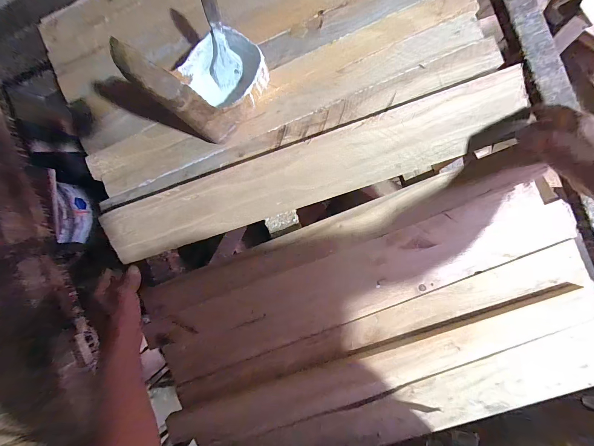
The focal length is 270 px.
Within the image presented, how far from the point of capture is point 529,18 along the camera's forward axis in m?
0.443

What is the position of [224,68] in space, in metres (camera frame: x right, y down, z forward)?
(-0.114, -0.243, 0.424)

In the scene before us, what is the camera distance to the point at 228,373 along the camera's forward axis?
19.27 inches

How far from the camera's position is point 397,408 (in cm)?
46.0

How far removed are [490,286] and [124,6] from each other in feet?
2.597

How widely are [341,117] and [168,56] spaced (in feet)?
1.048

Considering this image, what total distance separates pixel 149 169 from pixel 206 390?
0.422 meters

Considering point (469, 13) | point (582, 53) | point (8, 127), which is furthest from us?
point (582, 53)

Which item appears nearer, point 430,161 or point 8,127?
point 430,161

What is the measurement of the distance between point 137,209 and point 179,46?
0.961 feet

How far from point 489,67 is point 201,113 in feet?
1.447

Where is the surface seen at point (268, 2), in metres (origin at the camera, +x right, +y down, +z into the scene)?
(-0.048, -0.373, 0.456)

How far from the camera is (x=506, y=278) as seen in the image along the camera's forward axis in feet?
1.444

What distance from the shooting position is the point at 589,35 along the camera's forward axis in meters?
0.809

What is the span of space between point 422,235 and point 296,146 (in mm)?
252

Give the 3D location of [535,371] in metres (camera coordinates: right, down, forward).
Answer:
(0.385, 0.240, 0.434)

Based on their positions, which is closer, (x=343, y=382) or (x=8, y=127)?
(x=343, y=382)

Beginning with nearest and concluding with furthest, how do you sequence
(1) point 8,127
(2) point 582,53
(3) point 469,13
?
(3) point 469,13, (1) point 8,127, (2) point 582,53

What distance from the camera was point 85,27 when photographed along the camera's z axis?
1.582ft

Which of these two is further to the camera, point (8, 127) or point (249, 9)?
point (8, 127)

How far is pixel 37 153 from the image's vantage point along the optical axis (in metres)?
0.885

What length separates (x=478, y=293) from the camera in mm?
439

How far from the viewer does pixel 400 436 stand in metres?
0.457
